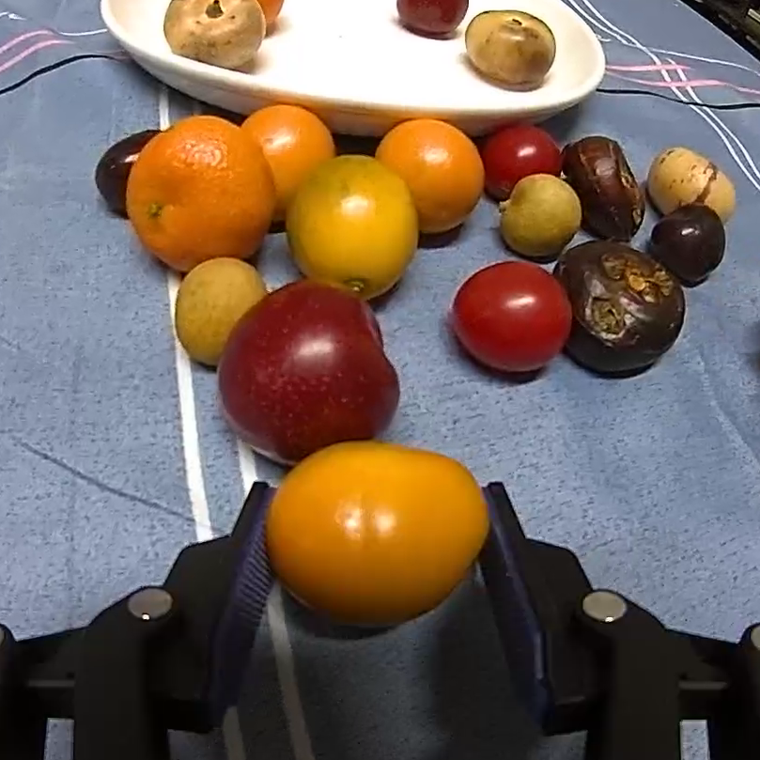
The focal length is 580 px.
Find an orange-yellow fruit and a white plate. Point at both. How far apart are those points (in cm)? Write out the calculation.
Orange-yellow fruit: pixel (372, 530), depth ≈ 9.2 cm
White plate: pixel (340, 54), depth ≈ 25.4 cm
Gap across the image ≈ 17.3 cm
Depth gap = 25.4 − 9.2 = 16.2 cm
Total distance = √(gap across the image² + depth gap²) = √(17.3² + 16.2²) = 23.7 cm
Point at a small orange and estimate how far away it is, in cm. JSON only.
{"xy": [199, 194], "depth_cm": 14.2}
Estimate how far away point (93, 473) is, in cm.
12.4
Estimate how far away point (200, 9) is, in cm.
20.3
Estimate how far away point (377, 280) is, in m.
0.154
